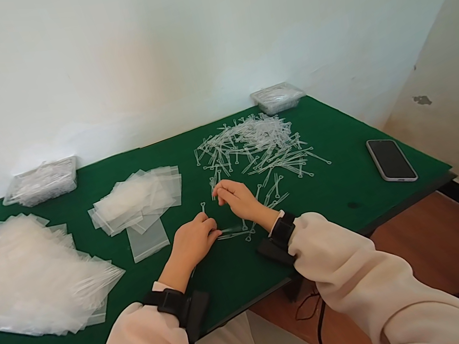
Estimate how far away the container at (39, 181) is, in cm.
65.1
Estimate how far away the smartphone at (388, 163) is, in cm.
59.4
